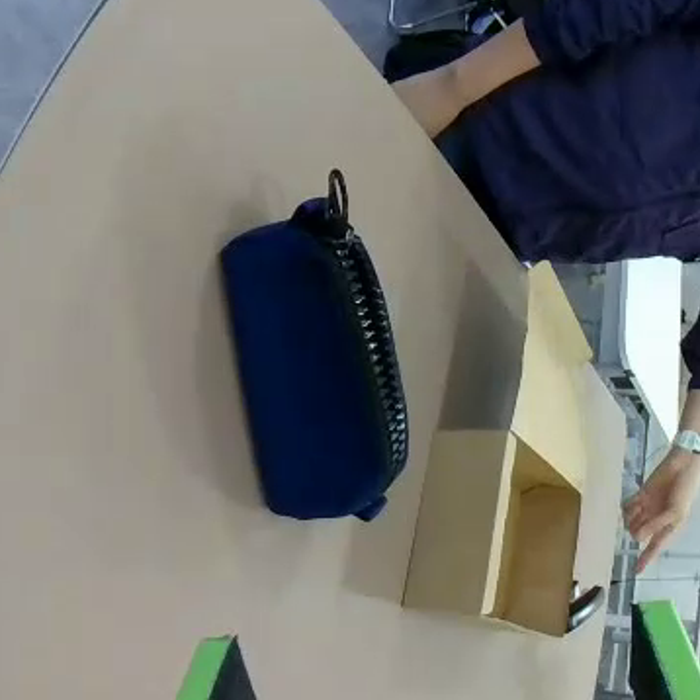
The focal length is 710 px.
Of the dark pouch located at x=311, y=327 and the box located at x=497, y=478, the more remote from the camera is the box.
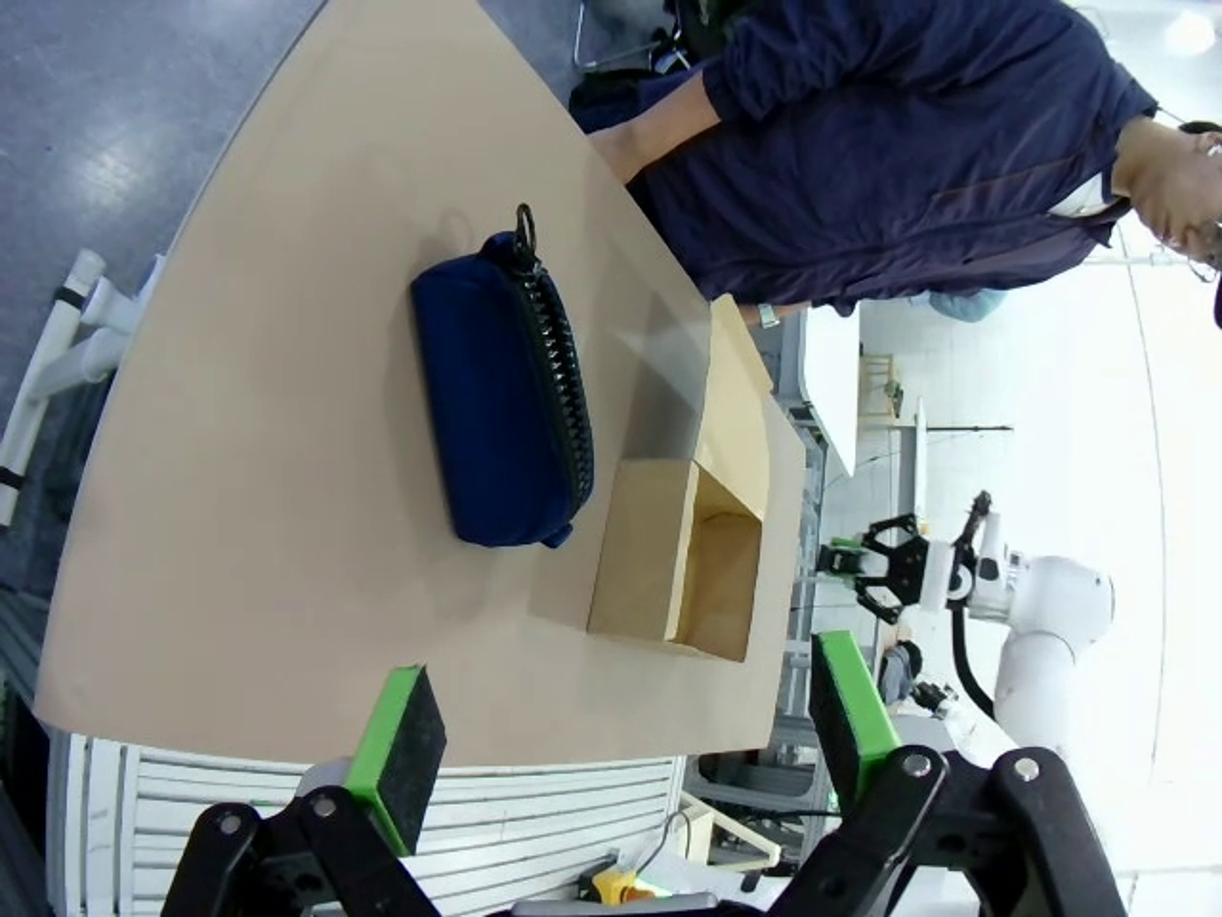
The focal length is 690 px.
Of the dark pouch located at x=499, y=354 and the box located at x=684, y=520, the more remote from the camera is the box.
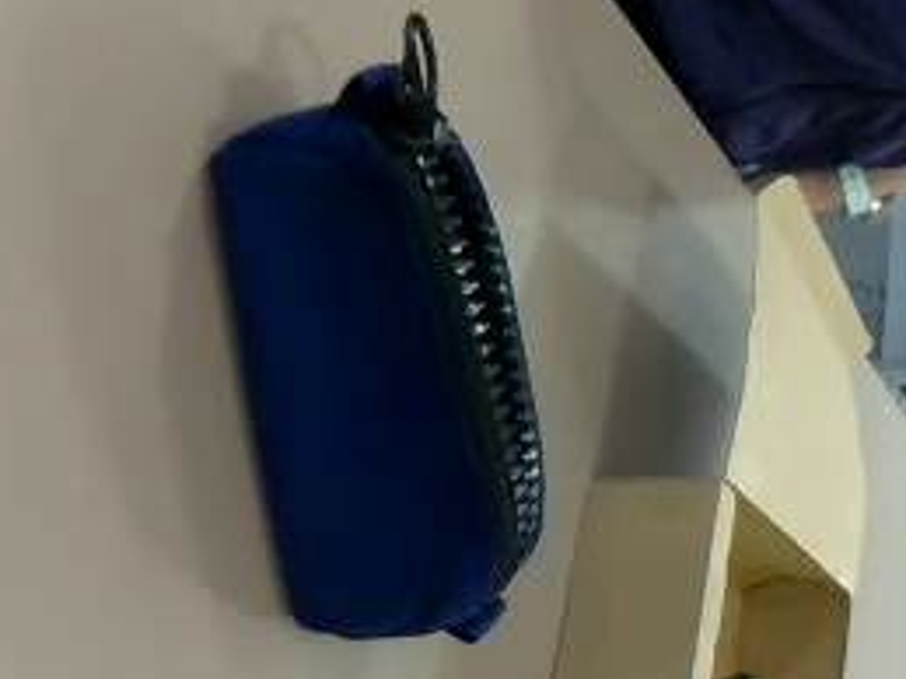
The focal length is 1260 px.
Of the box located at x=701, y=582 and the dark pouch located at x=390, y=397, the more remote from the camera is the box.
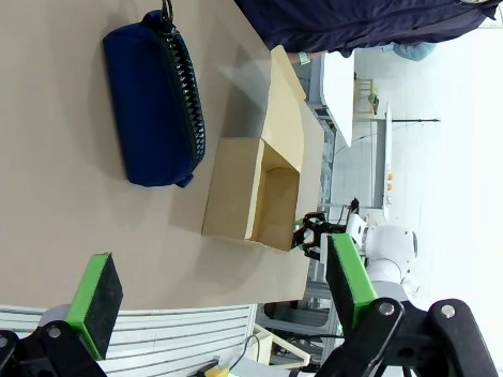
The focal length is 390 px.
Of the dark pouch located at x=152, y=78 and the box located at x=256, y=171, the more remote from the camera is the box.
